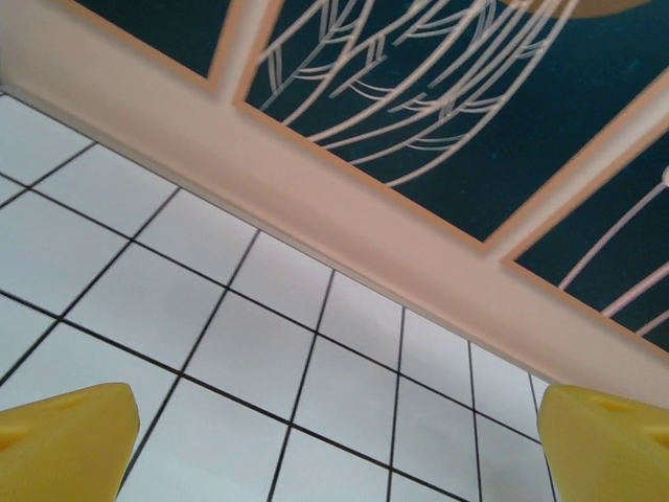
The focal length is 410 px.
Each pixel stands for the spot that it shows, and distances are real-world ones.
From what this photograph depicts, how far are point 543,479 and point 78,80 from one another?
2.175ft

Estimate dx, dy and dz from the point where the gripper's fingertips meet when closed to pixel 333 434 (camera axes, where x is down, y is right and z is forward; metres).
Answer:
(0.124, 0.000, 0.266)

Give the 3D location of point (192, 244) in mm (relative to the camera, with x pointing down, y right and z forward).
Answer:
(-9, -142, 420)

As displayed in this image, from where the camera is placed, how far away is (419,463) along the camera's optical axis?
0.38 meters

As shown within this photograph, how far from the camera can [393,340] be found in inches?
18.42

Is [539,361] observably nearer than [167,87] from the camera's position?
No

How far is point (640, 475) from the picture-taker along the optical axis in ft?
0.21

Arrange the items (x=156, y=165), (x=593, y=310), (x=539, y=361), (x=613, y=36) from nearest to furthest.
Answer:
(x=613, y=36)
(x=156, y=165)
(x=593, y=310)
(x=539, y=361)

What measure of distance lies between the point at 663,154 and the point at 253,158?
405 millimetres

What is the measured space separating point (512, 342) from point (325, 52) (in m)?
0.43

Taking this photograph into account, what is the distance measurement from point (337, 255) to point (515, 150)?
9.16 inches

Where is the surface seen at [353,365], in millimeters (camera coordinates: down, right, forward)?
(113, 22, 418)

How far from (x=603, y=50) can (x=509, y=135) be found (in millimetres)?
96

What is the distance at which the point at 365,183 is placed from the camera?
1.502 ft

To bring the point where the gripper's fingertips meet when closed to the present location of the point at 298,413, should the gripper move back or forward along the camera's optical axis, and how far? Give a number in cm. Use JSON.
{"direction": "forward", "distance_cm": 26.2}

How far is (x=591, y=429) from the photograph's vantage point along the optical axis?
0.08m

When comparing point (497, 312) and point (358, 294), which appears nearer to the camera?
point (358, 294)

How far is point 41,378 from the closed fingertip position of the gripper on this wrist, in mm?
282

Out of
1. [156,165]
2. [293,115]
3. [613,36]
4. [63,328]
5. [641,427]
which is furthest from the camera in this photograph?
[156,165]

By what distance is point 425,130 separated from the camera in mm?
409

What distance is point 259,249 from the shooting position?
461mm

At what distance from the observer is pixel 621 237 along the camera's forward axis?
43.9 centimetres

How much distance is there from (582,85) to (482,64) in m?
0.09

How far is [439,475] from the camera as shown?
38.2cm

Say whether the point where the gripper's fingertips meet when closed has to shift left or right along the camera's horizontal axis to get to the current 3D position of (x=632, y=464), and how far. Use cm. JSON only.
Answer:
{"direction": "right", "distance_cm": 4.7}

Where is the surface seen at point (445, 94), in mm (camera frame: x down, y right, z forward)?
(-148, 106, 385)

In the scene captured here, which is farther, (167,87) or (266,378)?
(167,87)
